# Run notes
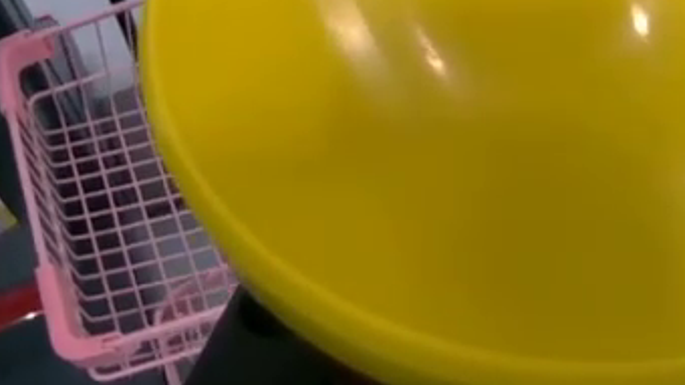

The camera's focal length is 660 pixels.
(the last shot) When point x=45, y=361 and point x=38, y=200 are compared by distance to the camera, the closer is point x=38, y=200.
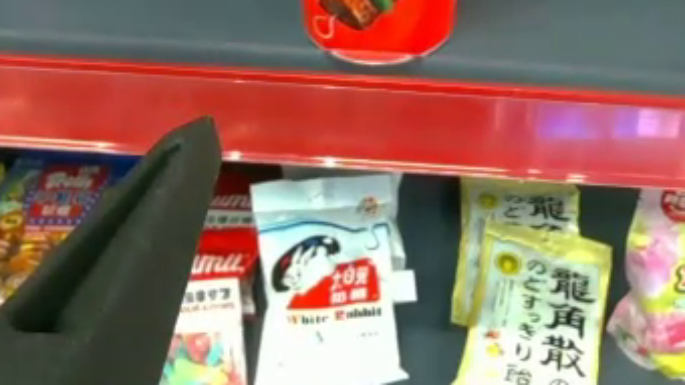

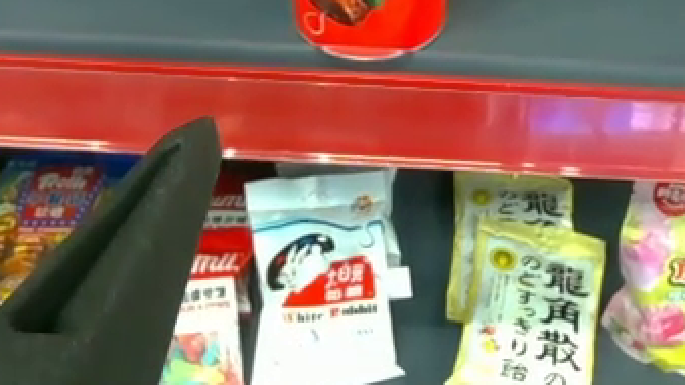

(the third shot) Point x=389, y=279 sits 650 mm from the camera.
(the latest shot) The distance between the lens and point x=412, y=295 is 656 mm.
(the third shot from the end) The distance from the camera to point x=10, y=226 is 765 mm.
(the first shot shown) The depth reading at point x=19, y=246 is 754 mm.
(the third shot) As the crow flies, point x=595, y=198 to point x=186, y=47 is 567 mm.
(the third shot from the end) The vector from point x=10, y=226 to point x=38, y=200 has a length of 238 mm.
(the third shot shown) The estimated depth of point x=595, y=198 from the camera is 725 mm.
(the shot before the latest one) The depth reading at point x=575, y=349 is 608 mm.
